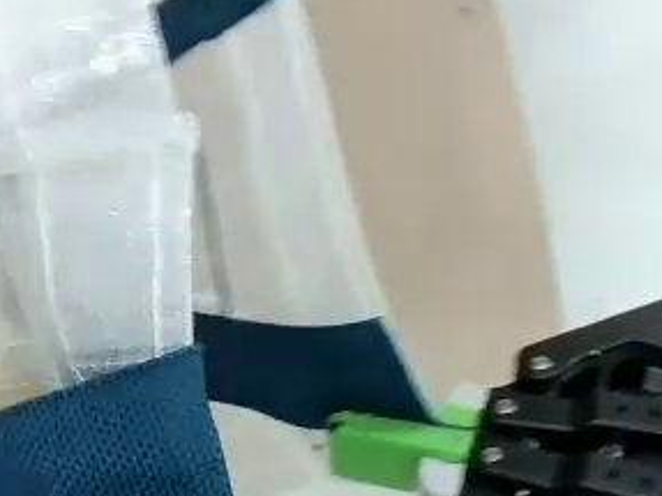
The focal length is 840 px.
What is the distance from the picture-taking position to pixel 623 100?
1268 millimetres

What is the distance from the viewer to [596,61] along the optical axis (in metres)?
1.30

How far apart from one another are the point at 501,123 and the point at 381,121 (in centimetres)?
20.4

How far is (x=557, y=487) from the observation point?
181mm

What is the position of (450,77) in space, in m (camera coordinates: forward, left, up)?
(0.734, -0.108, 0.152)

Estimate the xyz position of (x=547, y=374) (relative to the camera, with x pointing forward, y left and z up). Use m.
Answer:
(0.217, -0.058, -0.032)

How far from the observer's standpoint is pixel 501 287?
29.78 inches

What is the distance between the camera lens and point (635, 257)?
1260 millimetres

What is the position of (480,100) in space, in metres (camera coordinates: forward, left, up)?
(0.772, -0.141, 0.139)

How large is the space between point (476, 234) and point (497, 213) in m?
0.05

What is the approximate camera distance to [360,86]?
62.4cm

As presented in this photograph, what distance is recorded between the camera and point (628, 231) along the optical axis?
1269mm

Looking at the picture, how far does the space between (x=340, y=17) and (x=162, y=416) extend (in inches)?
21.05

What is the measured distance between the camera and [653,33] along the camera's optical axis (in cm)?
122.6

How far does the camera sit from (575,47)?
1325 millimetres

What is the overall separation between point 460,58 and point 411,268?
0.22m
